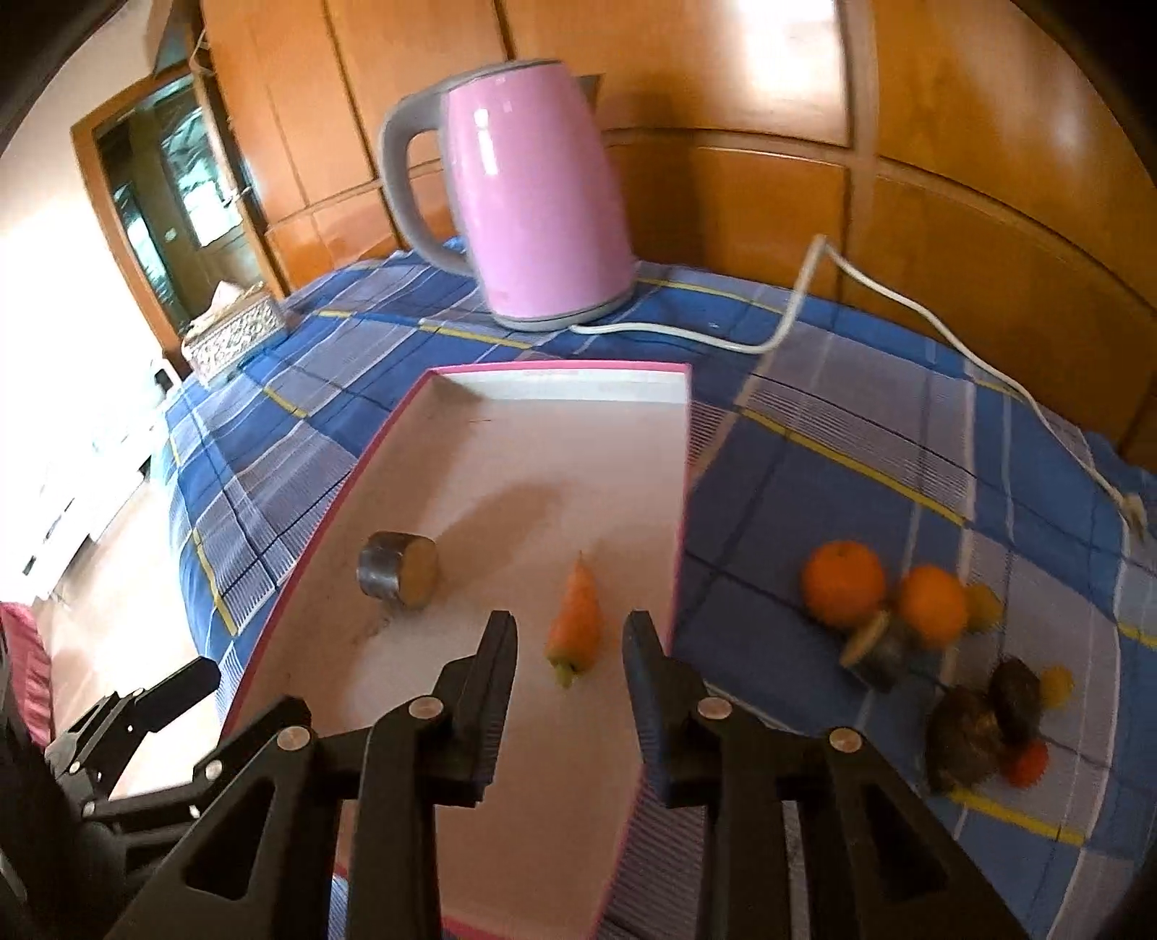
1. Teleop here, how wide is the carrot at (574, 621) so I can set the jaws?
About 2.1 cm across.
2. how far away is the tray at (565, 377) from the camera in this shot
It's roughly 28.3 cm from the lens.
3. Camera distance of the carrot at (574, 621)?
Approximately 18.3 cm.
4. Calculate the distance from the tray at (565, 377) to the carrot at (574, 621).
It's about 16.7 cm.
